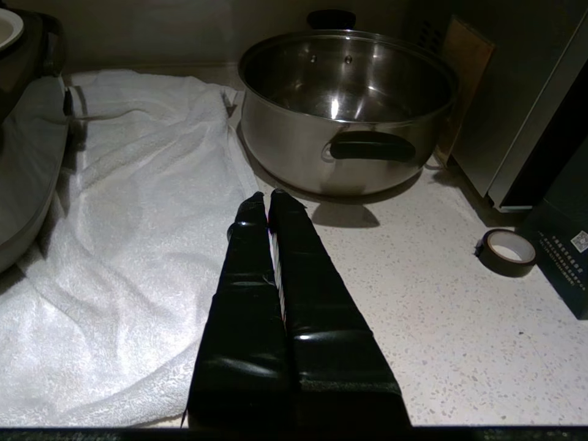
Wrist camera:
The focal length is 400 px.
Quick check: width of the steel pan?
1: 139 mm 2: 223 mm
=> 2
